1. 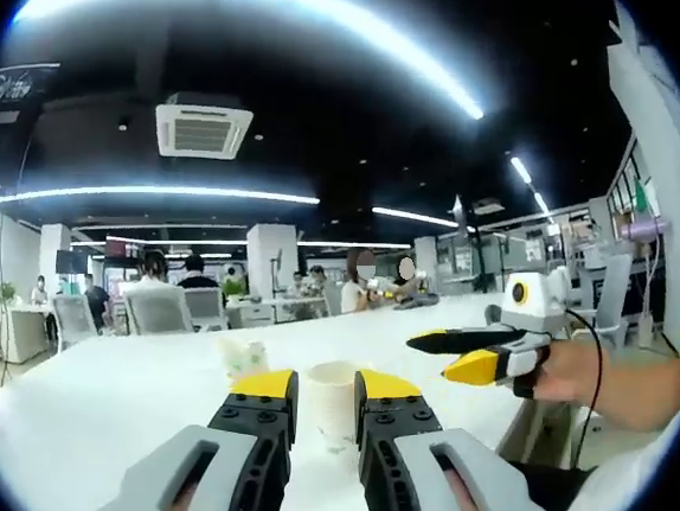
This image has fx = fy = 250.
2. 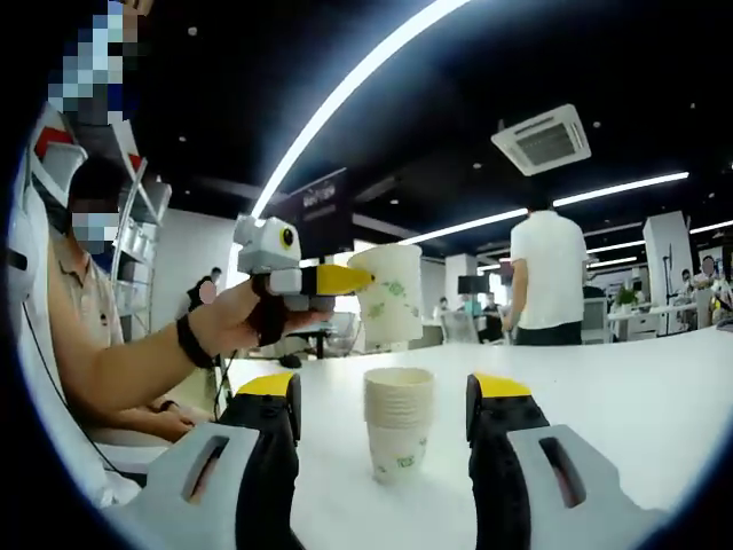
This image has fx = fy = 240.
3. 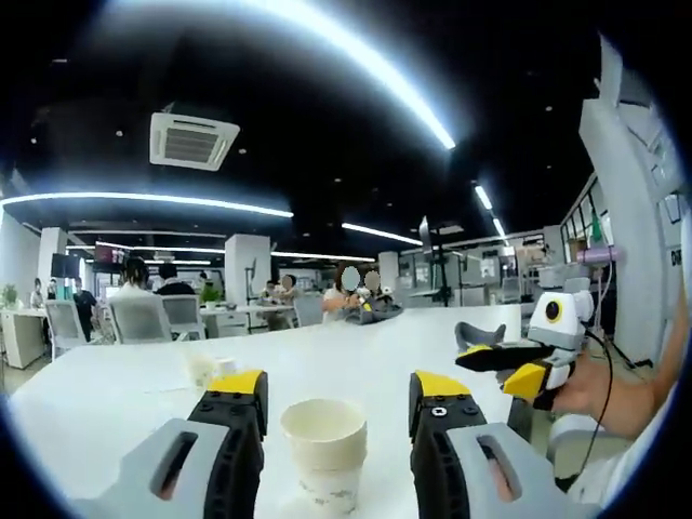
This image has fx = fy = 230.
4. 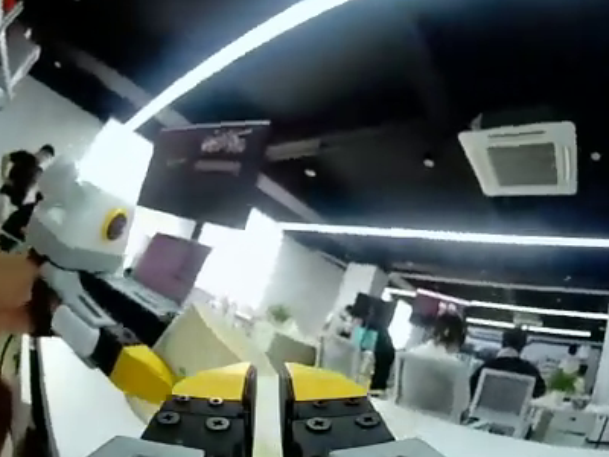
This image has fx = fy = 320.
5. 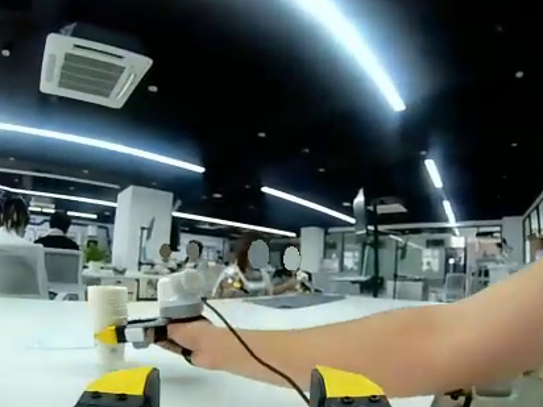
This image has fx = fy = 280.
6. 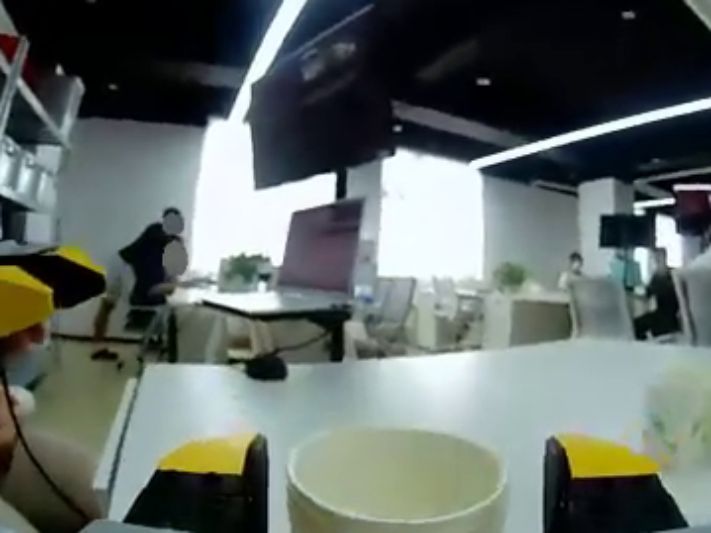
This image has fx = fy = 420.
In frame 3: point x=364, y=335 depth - 103 cm
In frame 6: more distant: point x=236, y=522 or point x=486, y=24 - point x=486, y=24
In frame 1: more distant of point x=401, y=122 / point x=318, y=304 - point x=318, y=304
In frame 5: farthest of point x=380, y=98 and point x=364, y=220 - point x=380, y=98
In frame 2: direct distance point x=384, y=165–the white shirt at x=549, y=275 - 261 cm
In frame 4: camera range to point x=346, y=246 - 622 cm
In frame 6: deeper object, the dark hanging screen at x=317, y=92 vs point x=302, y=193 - point x=302, y=193
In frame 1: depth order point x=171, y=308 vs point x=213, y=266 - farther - point x=213, y=266
